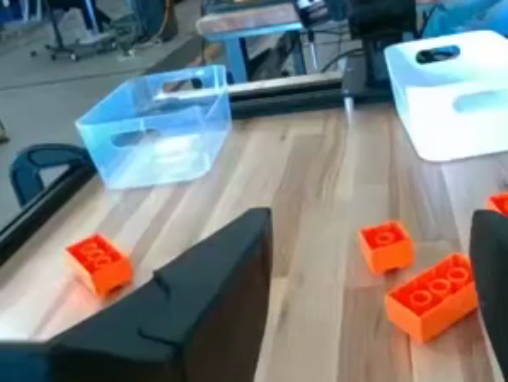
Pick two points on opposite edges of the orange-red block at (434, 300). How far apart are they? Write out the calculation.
Real size ≈ 3.5 cm
Edges: (419, 275), (450, 325)
Size in the image = sqrt((450 - 419)^2 + (325 - 275)^2) = 59 px
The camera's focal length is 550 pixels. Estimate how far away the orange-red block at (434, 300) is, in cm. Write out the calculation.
Depth = focal length * real size / size in the image = 550 * 3.5 / 59 = 32.6 cm
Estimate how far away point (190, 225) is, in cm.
52.2
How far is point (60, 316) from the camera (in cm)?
42.0
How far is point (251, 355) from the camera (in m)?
0.086
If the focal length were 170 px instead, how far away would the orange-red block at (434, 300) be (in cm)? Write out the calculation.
Depth = focal length * real size / size in the image = 170 * 3.5 / 59 = 10.1 cm
